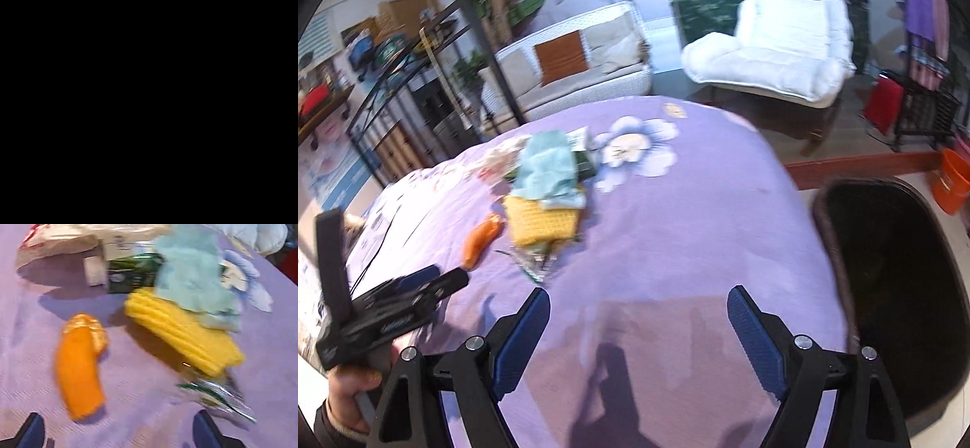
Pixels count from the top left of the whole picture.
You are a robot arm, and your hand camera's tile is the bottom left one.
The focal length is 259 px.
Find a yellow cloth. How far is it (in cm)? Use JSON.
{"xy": [181, 334], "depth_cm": 17.4}
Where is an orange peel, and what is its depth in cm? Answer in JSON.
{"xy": [80, 371], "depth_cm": 14.9}
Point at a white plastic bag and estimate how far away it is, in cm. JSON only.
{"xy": [84, 233], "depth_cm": 15.0}
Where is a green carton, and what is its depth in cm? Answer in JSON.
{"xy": [133, 273], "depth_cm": 20.6}
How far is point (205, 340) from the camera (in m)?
0.177
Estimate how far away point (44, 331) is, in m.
0.186
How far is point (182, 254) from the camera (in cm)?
19.9
